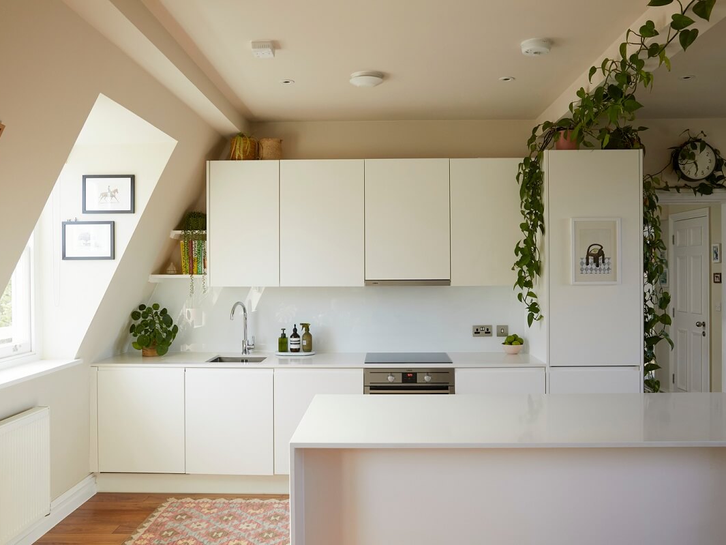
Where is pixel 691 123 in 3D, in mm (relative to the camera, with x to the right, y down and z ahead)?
(2504, -1138, 4361)

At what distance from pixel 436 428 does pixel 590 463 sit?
23.6 inches

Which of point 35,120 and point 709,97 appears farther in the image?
point 709,97

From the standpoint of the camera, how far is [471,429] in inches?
85.6

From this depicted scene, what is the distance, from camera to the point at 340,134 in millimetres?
4474

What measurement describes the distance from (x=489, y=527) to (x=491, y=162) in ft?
8.58

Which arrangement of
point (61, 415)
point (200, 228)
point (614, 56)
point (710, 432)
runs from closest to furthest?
1. point (710, 432)
2. point (614, 56)
3. point (61, 415)
4. point (200, 228)

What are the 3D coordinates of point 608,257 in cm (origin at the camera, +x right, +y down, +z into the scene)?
(159, -10, 371)

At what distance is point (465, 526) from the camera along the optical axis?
219 cm

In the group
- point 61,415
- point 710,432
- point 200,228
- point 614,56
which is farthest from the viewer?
point 200,228

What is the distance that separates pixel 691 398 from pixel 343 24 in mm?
2388

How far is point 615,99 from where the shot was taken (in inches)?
113

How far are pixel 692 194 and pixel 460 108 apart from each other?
6.16ft

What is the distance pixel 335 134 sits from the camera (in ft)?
14.7

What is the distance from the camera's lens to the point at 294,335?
14.0 feet

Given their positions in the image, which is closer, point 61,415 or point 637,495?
point 637,495

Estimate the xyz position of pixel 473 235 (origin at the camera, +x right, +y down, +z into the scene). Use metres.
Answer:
(0.79, -0.26, 4.08)

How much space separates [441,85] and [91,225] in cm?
242

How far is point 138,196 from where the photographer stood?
3.72 metres

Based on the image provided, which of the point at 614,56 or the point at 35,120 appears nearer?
the point at 35,120

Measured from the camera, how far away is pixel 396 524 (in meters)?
2.19

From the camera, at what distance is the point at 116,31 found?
2.43 m

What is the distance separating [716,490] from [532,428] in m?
0.75
